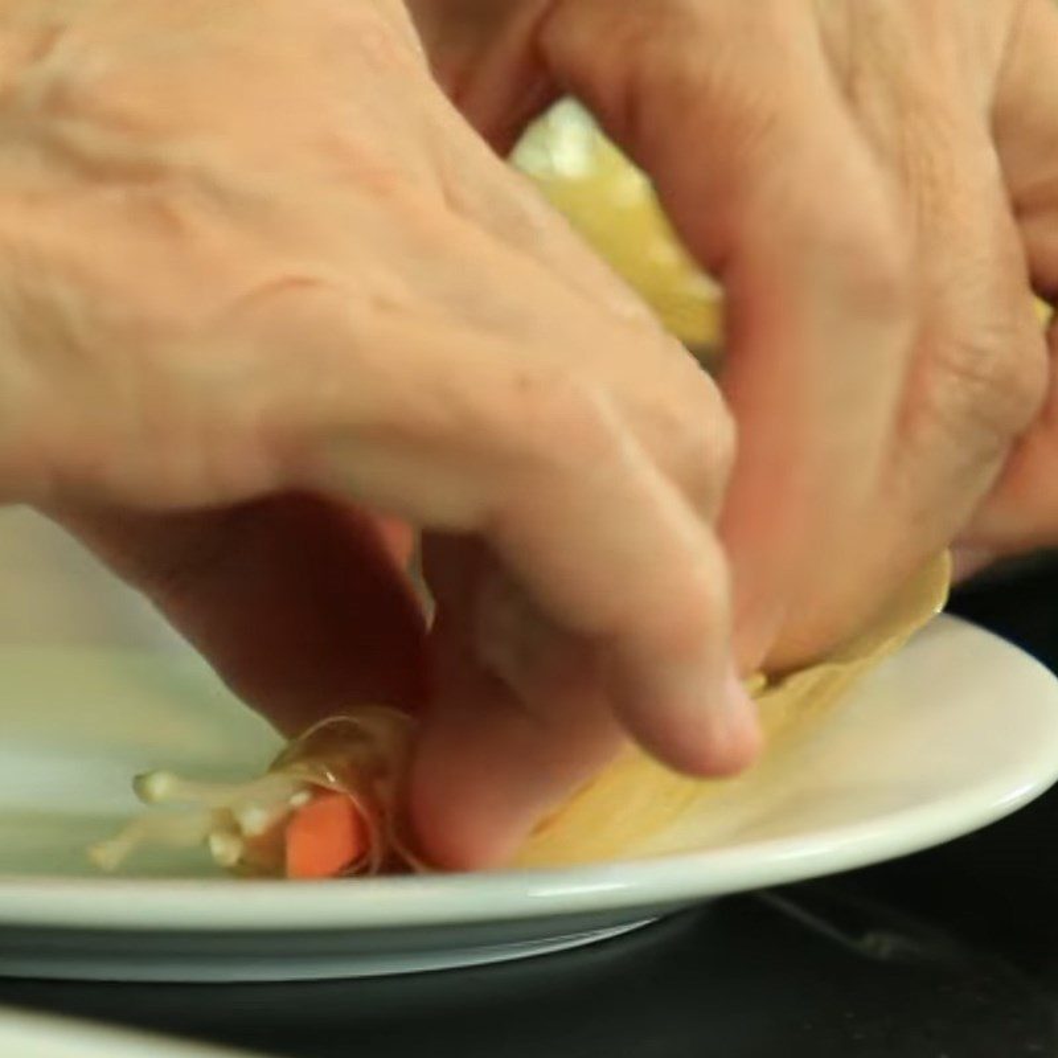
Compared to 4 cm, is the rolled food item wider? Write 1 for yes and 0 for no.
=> 0
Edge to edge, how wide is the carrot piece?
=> 1.0 cm.
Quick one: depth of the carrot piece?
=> 38.4 cm.
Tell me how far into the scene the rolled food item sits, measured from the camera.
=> 40.3 cm.
